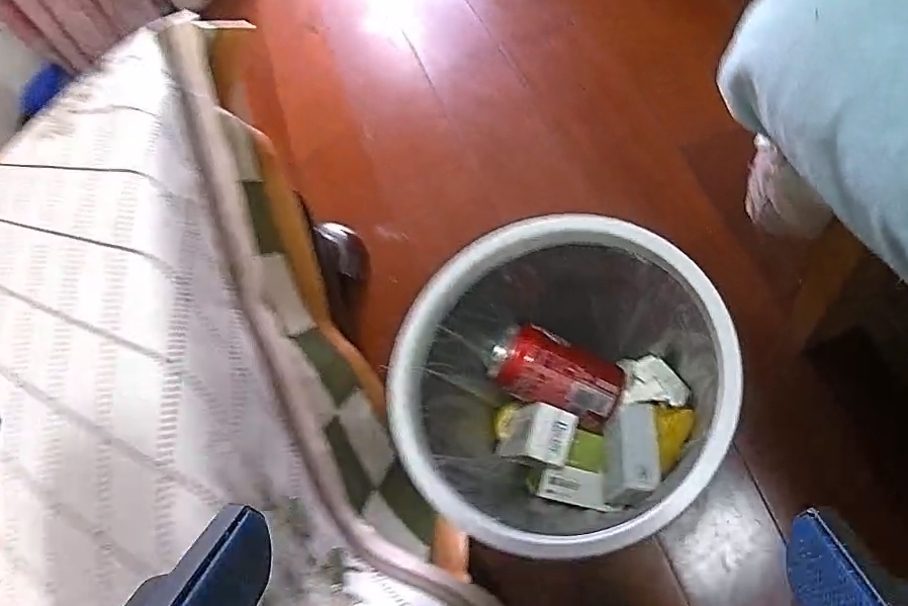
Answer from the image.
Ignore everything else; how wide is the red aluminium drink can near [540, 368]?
53 mm
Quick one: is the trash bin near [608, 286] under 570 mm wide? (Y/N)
Y
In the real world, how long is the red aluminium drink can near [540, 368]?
114 mm
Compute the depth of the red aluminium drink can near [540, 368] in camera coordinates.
514 mm
